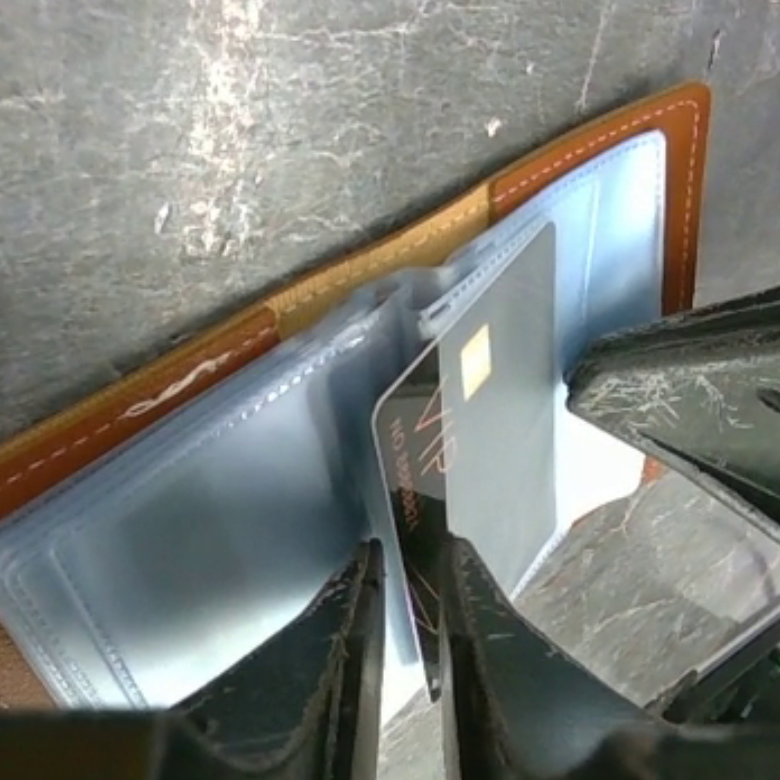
How far do the fingertips need to slide left or right to match up with the black VIP card?
Estimate: 0.4 inches to the right.
How far ahead of the fingertips, along the approach axis, is the black VIP card?
I'd say 0.8 inches.
